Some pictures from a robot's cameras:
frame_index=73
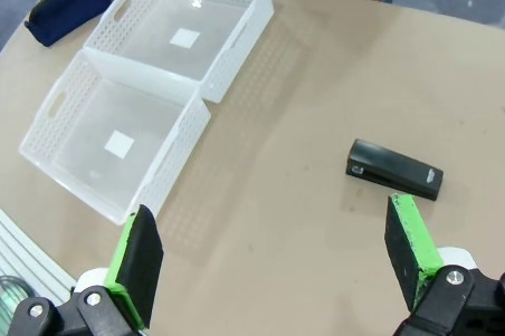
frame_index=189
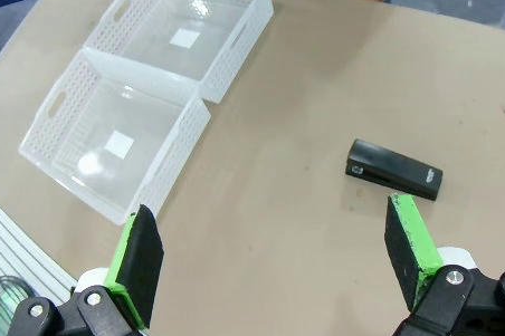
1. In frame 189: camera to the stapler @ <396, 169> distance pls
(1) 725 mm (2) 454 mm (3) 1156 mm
2
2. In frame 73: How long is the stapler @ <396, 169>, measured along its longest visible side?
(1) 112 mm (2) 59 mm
1
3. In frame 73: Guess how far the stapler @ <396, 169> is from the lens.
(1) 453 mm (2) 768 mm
1
